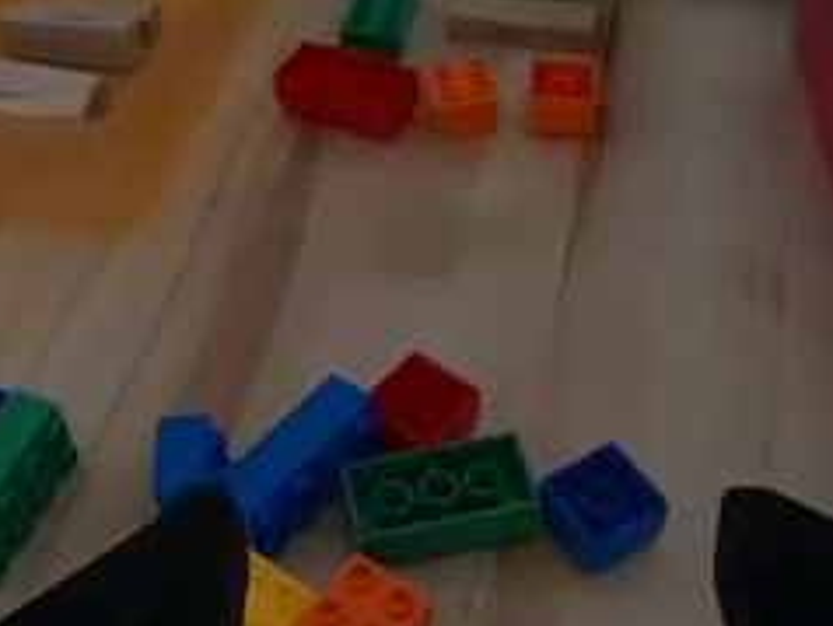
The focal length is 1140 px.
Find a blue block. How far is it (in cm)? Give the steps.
Position in the image: (600, 498)
Opposite edges: (558, 537), (644, 476)
Size in pixels = sqrt((644 - 558)**2 + (537 - 476)**2) = 105 px
Real size ~ 3.7 cm
Distance from the camera = focal length * real size / size in pixels = 1140 * 3.7 / 105 = 40.2 cm
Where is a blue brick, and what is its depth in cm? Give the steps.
Position in the image: (288, 466)
Opposite edges: (269, 430), (333, 494)
Size in pixels = sqrt((333 - 269)**2 + (494 - 430)**2) = 91 px
Real size ~ 3.2 cm
Distance from the camera = focal length * real size / size in pixels = 1140 * 3.2 / 91 = 40.1 cm
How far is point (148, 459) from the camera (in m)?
0.43
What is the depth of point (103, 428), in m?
0.44
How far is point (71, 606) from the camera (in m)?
0.08
